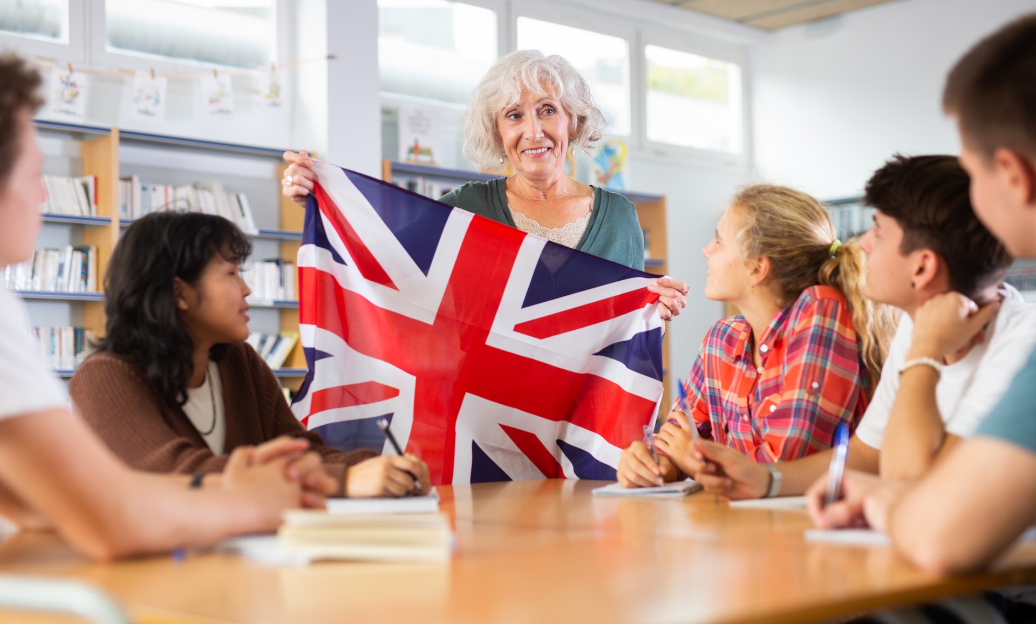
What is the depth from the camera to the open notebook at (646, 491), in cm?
201.0
